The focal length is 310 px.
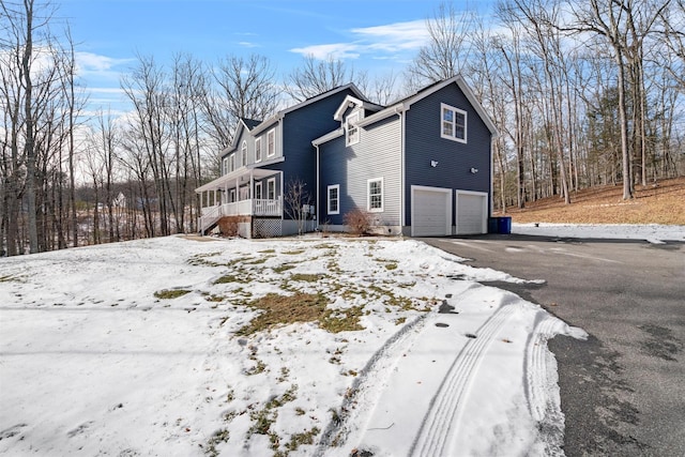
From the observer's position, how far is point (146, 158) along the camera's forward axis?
27.0 meters

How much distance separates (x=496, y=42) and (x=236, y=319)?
2997cm

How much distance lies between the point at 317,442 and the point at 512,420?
1.24m

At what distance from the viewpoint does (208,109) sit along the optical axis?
1115 inches

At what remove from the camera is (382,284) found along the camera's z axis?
5.09m

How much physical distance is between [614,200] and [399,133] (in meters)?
14.7

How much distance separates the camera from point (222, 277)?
5.85 m

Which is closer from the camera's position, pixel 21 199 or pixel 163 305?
pixel 163 305

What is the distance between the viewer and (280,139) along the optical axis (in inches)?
658

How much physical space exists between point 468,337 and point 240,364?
2201 mm

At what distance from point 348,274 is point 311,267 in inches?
40.2

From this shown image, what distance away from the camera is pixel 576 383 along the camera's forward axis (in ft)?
7.87

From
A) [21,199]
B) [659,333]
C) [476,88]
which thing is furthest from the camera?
[476,88]

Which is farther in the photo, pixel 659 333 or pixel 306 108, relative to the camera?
pixel 306 108

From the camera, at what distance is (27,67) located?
12641 mm

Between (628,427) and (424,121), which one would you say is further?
(424,121)

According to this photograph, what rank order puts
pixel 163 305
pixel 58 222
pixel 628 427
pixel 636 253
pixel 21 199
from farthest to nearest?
1. pixel 58 222
2. pixel 21 199
3. pixel 636 253
4. pixel 163 305
5. pixel 628 427

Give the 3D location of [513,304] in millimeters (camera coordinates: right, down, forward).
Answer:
(2239, 997, 4078)

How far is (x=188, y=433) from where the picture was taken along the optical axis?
6.34ft

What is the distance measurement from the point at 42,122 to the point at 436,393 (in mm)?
20944

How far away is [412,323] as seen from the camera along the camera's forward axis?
348 cm

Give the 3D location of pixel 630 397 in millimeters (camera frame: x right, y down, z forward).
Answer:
(2062, 1209, 2223)

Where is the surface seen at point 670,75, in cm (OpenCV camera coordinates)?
(2083, -972, 1975)
